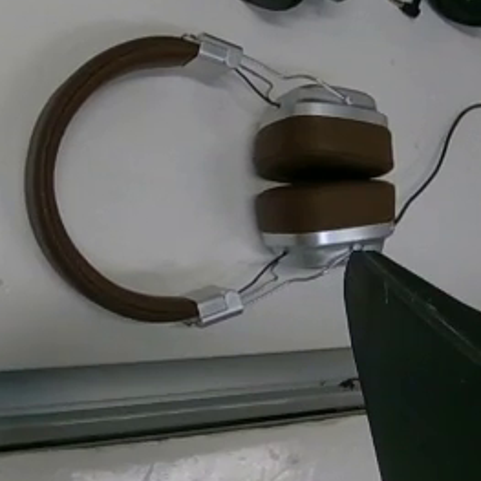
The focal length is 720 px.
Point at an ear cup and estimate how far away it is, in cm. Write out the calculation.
Pixel: (295, 149)
Edges: (255, 149), (392, 149)
Apparent size = 392 - 255 = 137 px
Actual size: about 7.9 cm
Distance from the camera = focal length * actual size / apparent size = 720 * 7.9 / 137 = 41.5 cm
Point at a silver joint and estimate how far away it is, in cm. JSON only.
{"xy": [218, 304], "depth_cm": 41.3}
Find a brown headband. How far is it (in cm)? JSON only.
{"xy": [141, 53], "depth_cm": 38.6}
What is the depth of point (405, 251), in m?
0.498
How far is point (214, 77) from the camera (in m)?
0.438
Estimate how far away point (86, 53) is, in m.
0.406
